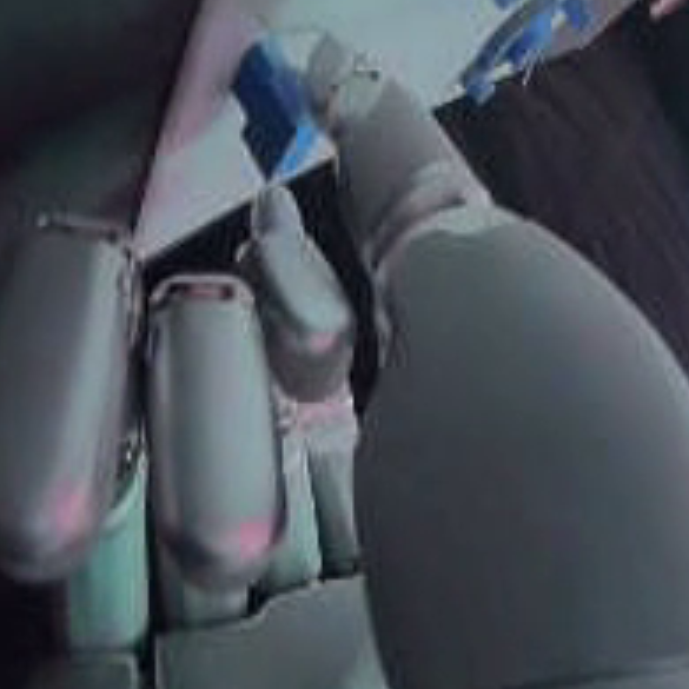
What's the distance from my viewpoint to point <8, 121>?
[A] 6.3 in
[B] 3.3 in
[B] 3.3 in
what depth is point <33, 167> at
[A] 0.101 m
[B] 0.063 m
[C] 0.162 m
[A] 0.101 m
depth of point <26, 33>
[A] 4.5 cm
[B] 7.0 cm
[B] 7.0 cm
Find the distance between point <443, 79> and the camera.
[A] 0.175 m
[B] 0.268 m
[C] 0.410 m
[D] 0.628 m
[B] 0.268 m
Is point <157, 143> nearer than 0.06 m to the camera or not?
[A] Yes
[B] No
[B] No
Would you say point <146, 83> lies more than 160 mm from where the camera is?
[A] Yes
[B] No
[B] No
